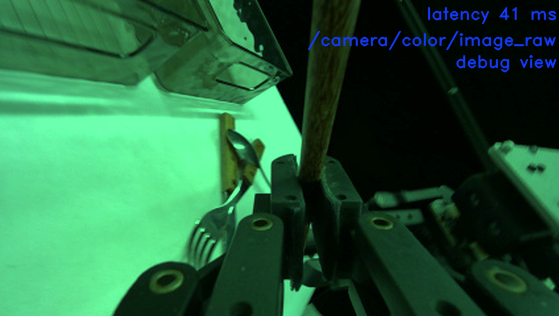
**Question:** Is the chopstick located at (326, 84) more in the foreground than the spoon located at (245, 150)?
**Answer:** Yep.

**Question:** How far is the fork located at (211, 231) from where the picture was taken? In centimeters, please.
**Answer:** 21.9 cm.

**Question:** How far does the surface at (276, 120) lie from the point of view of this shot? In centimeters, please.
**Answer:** 45.5 cm.

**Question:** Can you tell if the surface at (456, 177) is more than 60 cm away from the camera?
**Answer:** Yep.

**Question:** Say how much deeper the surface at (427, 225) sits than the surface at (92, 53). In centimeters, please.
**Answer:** 2.5 cm.

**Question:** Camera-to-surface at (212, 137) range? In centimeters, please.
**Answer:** 28.4 cm.

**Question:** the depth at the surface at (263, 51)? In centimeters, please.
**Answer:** 36.5 cm.

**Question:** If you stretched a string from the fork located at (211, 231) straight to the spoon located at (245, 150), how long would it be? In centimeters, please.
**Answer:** 9.9 cm.

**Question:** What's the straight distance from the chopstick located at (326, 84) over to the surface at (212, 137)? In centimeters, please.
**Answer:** 23.1 cm.

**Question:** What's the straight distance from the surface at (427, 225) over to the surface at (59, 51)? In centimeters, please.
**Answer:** 23.7 cm.

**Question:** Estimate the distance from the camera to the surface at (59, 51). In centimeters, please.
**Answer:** 14.8 cm.

